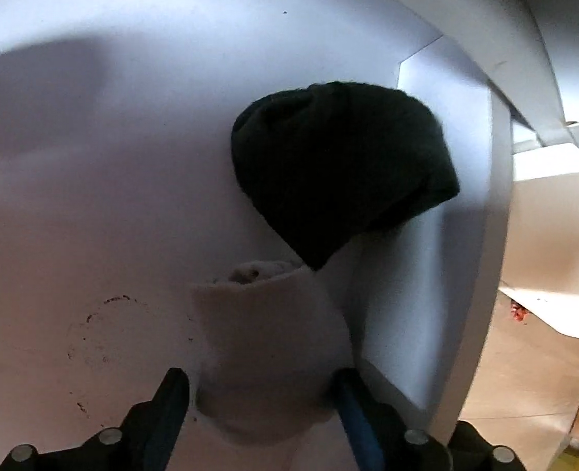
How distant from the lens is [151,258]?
0.126m

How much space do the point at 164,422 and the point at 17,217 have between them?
117mm

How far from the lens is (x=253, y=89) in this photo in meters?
0.142

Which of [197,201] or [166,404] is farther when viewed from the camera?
[197,201]

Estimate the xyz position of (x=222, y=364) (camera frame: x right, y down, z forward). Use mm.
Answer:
(-22, 42, 96)

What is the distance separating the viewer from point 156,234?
0.127 m

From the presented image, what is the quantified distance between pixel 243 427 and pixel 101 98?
15.7cm

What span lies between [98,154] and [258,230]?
8.2cm

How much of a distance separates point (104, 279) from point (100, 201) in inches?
1.35

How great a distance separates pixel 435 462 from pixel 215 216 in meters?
0.121

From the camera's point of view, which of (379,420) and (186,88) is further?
(186,88)

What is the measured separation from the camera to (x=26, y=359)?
103 millimetres

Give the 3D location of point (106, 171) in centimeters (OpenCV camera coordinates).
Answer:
(-8.0, -3.1, 12.2)

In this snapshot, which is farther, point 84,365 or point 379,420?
point 84,365

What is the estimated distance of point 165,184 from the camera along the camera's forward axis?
130 mm

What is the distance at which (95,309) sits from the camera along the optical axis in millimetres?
116

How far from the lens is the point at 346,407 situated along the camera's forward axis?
0.304 feet

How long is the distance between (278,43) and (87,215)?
12.7 cm

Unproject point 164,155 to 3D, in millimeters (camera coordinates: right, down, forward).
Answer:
(-54, -37, 130)

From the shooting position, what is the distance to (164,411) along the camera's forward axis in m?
0.076

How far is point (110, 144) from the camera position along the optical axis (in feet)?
0.406
